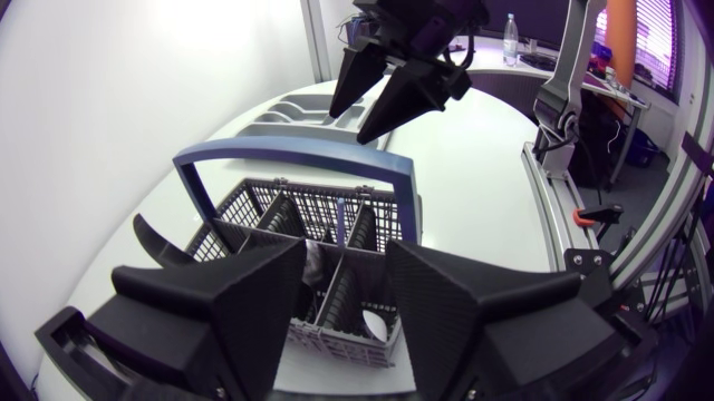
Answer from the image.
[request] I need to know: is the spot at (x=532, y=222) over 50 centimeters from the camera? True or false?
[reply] false
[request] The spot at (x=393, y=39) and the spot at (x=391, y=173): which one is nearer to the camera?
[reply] the spot at (x=391, y=173)
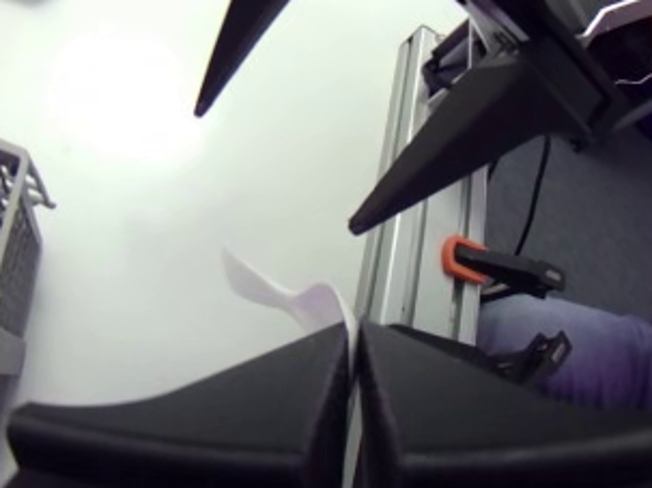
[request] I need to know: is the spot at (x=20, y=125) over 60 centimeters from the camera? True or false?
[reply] false
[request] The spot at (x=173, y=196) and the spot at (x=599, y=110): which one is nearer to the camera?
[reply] the spot at (x=599, y=110)
